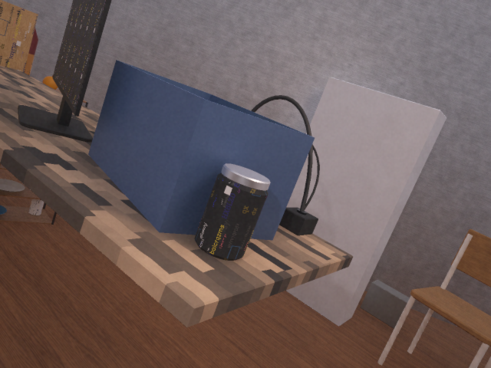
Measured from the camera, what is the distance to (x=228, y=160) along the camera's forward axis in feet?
2.171

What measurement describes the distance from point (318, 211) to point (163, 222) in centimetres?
203.2

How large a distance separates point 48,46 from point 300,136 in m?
3.000

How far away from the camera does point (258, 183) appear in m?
0.601

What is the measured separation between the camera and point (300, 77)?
2.979m

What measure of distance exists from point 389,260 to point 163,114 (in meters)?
2.901

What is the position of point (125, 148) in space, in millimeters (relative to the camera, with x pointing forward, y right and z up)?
(770, -230, 68)

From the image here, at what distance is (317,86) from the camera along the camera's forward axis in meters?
2.981

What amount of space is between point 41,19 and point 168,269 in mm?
3204

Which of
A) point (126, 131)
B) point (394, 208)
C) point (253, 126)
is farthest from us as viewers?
point (394, 208)

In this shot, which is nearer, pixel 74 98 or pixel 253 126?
pixel 253 126

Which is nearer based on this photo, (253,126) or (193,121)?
(193,121)

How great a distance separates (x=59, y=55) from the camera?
1217 mm

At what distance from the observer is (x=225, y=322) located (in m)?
2.056

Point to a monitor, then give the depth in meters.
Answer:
[72,71], 0.954 meters

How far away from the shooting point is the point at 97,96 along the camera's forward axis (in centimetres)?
312.2

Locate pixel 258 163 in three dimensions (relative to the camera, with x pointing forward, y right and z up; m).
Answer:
(0.705, 0.024, 0.036)

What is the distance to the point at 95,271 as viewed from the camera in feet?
6.791
